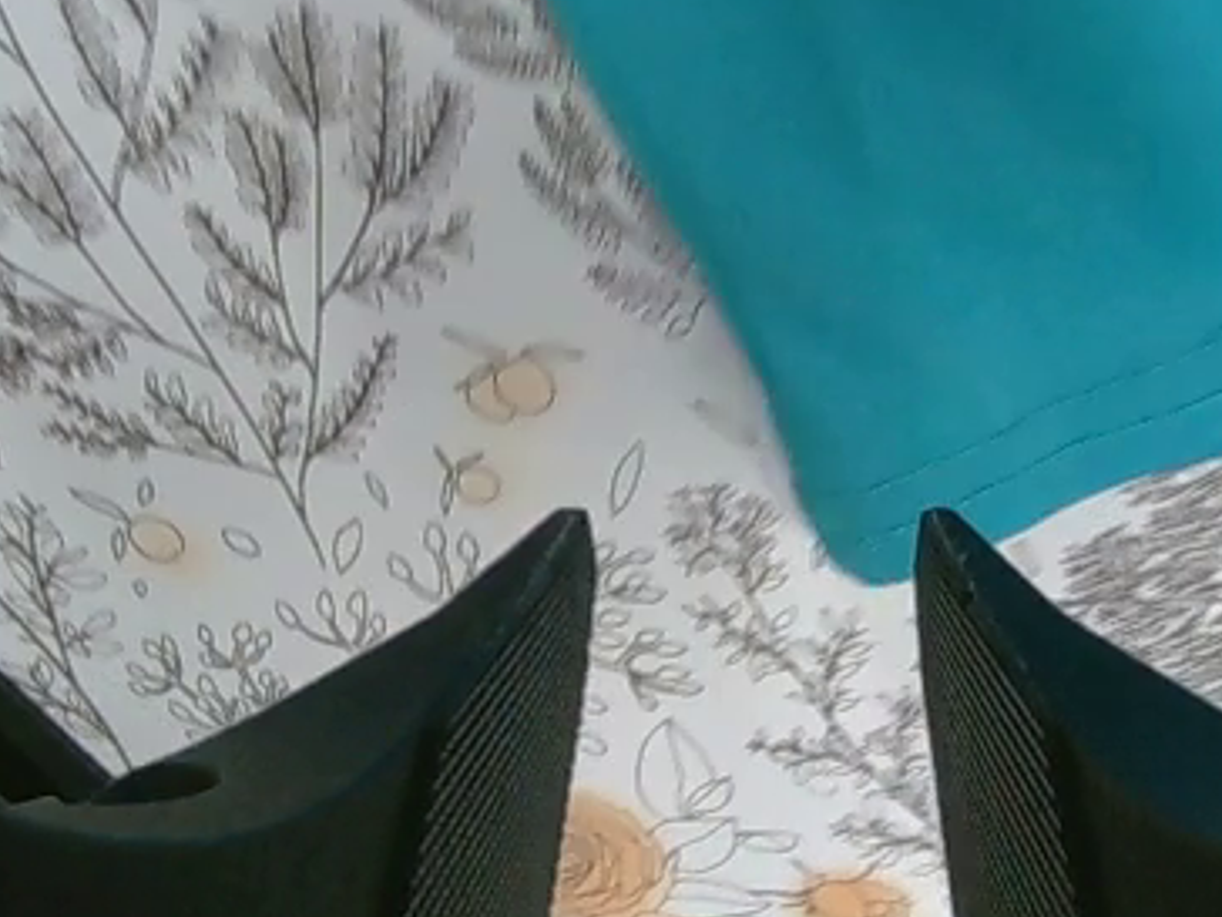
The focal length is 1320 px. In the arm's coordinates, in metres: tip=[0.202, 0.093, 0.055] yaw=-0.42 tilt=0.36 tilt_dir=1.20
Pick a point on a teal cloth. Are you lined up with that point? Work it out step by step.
Teal cloth: at (1169, 5)
Going straight down, the gripper lands at: (761, 346)
Gap right in the image ≈ 0.050 m
Gap up in the image ≈ 0.048 m
Image right, in the arm's axes = (cos(yaw), sin(yaw)) = (cos(-0.42), sin(-0.42)) = (0.913, -0.408)
Image up, in the arm's axes = (-sin(yaw), cos(yaw)) = (0.408, 0.913)
Move = gap right * image right + gap up * image up = 0.050 * (0.913, -0.408) + 0.048 * (0.408, 0.913) = (0.065, 0.023) m
New position = tip + move = (0.202, 0.093) + (0.065, 0.023) = (0.267, 0.116) m
Distance to move = sqrt(0.065^2 + 0.023^2) = 0.069 m
Lined up (within 0.02 m)? 0.069 >= 0.02, so no
